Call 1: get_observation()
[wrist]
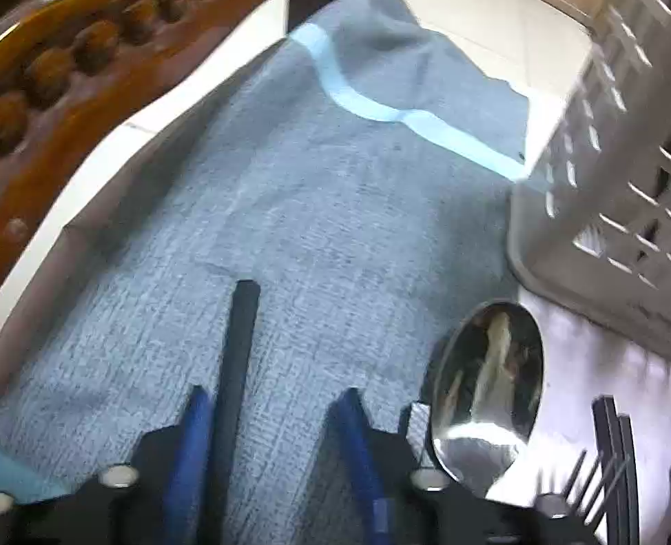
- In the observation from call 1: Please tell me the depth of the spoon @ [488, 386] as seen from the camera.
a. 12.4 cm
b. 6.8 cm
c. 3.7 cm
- a. 12.4 cm
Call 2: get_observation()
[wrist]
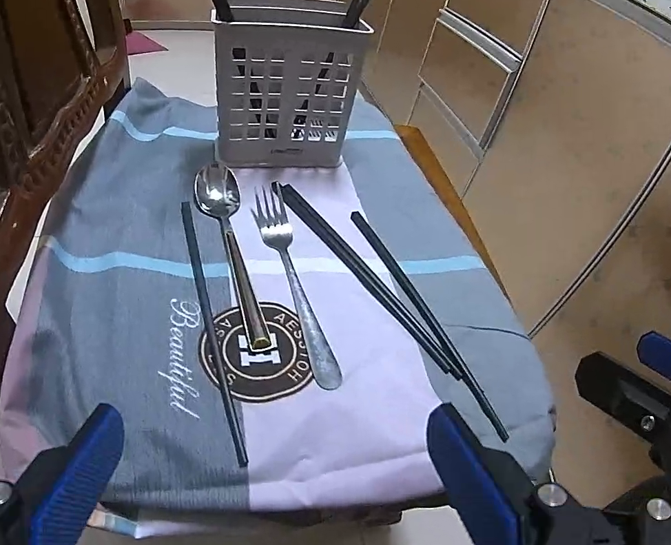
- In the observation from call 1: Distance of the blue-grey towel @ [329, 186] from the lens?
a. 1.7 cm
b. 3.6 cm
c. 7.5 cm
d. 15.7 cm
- d. 15.7 cm
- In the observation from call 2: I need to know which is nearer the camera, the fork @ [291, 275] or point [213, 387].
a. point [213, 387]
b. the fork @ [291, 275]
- a. point [213, 387]
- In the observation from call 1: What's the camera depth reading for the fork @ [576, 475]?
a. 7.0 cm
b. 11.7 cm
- b. 11.7 cm
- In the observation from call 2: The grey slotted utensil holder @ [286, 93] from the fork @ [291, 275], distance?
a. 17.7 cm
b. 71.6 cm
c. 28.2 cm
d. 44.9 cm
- a. 17.7 cm
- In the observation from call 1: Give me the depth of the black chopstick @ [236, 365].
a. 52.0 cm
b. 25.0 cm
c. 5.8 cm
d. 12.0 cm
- d. 12.0 cm
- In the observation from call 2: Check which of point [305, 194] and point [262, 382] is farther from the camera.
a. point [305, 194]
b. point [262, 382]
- a. point [305, 194]
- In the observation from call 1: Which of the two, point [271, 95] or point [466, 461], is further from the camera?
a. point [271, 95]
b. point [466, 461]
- a. point [271, 95]
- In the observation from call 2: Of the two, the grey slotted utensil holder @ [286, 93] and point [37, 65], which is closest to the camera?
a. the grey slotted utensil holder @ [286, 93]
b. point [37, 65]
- b. point [37, 65]
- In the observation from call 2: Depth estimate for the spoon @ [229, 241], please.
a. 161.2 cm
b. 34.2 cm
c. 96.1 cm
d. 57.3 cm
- b. 34.2 cm
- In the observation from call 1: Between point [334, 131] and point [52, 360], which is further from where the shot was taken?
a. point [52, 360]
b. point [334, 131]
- b. point [334, 131]
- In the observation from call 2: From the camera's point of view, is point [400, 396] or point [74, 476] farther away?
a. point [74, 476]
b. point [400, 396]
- b. point [400, 396]
